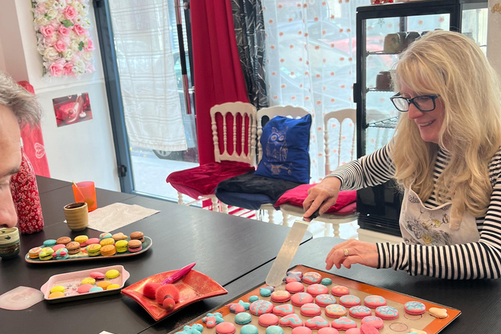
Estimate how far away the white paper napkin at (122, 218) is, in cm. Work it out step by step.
Edge pixels: (90, 228), (152, 208)
Real size ≈ 26.4 cm
Apparent size = √((152 - 90)² + (228 - 208)²) = 65 px
Focal length ≈ 530 px
Distance = focal length × real size / apparent size = 530 × 26.4 / 65 = 215.3 cm
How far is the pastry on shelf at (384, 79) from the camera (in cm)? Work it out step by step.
Edge pixels: (383, 70), (383, 91)
Real size ≈ 11.0 cm
Apparent size = 91 - 70 = 21 px
Distance = focal length × real size / apparent size = 530 × 11.0 / 21 = 277.6 cm
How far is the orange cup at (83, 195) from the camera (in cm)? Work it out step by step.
Edge pixels: (88, 181), (88, 211)
Real size ≈ 12.9 cm
Apparent size = 211 - 181 = 30 px
Distance = focal length × real size / apparent size = 530 × 12.9 / 30 = 227.9 cm
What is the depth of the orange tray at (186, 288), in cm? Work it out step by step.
Edge pixels: (121, 291), (227, 292)
Real size ≈ 28.5 cm
Apparent size = √((227 - 121)² + (292 - 291)²) = 106 px
Distance = focal length × real size / apparent size = 530 × 28.5 / 106 = 142.5 cm
